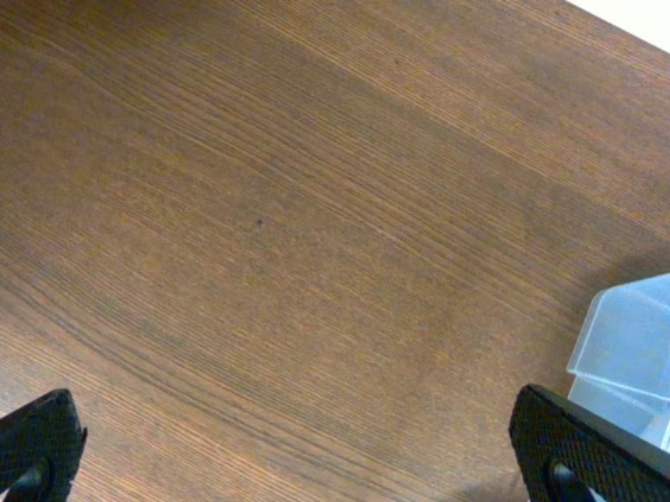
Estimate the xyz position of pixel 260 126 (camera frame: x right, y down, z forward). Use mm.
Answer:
(-56, -93, 335)

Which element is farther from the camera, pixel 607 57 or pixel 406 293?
pixel 607 57

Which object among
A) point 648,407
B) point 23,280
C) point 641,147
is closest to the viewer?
point 23,280

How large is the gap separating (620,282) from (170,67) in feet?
1.228

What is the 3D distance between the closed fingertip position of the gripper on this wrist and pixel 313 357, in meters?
0.222

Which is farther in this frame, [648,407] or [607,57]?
[607,57]

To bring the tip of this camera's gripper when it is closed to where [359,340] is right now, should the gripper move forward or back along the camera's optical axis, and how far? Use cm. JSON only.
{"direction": "forward", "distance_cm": 22.5}

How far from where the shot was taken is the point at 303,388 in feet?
1.013

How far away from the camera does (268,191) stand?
32.8 cm

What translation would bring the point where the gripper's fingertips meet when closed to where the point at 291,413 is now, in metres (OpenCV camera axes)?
(-0.022, 0.076, 0.210)

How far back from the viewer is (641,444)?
0.071 metres

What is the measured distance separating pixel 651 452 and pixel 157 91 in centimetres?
34.9

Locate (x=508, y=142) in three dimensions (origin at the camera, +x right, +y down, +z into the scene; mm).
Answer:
(133, -83, 359)

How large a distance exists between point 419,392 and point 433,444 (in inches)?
1.40

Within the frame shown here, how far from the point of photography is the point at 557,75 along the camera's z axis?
37.4 centimetres

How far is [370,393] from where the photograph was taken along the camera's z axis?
1.032 feet

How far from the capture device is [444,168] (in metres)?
0.349

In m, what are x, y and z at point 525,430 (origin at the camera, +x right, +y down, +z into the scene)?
(0.038, 0.036, 0.094)

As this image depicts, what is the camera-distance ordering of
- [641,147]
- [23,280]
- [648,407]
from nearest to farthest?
1. [23,280]
2. [648,407]
3. [641,147]

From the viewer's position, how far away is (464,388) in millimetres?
324

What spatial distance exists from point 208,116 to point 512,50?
0.247 m

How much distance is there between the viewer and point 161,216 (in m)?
0.315

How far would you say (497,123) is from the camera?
1.183ft

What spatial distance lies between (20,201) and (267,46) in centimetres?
21.4

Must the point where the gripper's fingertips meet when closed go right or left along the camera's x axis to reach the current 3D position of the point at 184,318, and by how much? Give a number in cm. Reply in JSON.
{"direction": "left", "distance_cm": 9.6}

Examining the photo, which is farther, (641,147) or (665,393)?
(641,147)
